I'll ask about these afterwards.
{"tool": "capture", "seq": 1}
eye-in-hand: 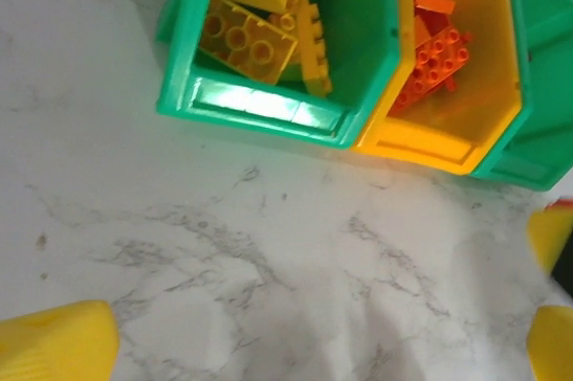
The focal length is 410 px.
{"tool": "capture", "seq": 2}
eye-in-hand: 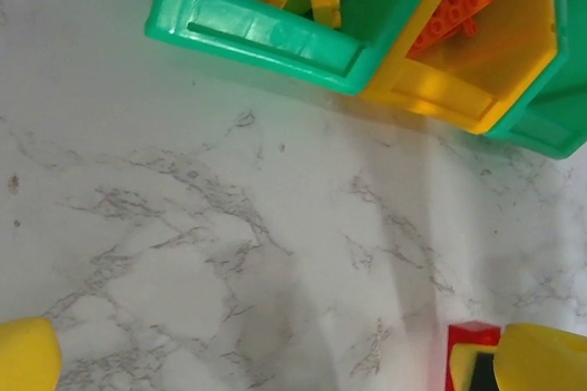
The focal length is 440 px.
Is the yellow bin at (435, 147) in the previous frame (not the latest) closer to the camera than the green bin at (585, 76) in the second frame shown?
Yes
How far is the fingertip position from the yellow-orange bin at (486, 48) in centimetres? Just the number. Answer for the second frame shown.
29.2
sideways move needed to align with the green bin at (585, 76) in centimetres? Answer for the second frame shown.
right: 25.3
